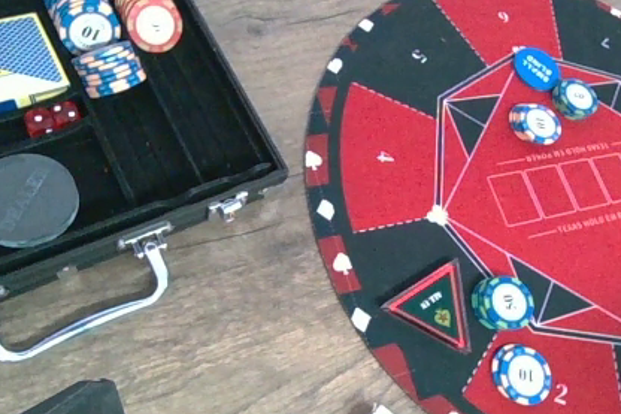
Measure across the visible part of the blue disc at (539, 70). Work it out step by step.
True size ≈ 4.7 cm
Opposite edges: (519, 50), (554, 85)
Size in pixels = √((554 - 519)² + (85 - 50)²) = 49 px
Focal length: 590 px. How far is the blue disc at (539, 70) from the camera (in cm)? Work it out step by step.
Depth = focal length · true size / size in pixels = 590 · 4.7 / 49 = 56.6 cm
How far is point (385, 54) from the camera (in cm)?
51.3
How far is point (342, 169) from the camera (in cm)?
44.9
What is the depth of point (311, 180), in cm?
43.7
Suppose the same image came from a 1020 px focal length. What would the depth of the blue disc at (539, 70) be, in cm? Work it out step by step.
Depth = focal length · true size / size in pixels = 1020 · 4.7 / 49 = 97.8 cm
